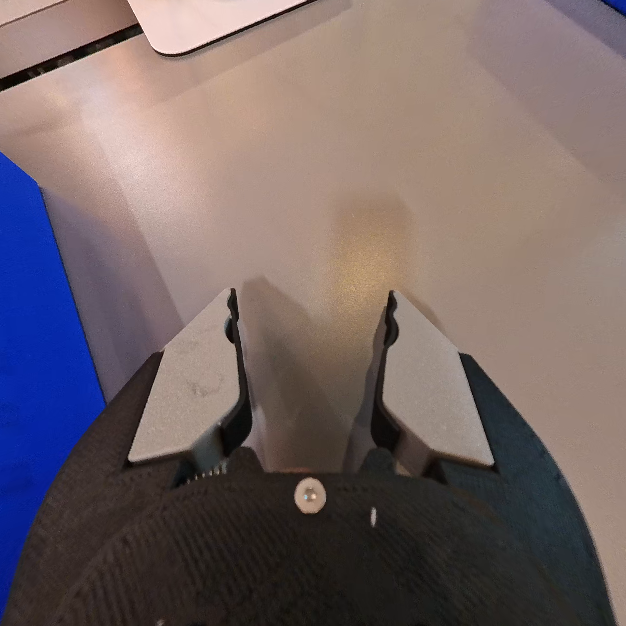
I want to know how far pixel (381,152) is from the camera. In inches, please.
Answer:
Roughly 7.6 in from the viewpoint.
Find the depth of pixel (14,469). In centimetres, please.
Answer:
It's roughly 9.1 cm from the lens.
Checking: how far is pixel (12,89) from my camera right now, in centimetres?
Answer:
Somewhere near 24.8 cm.
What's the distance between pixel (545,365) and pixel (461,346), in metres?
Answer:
Straight line: 0.043 m.
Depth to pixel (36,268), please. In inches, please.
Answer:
6.1 in, roughly.
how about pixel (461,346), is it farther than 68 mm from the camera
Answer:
Yes.
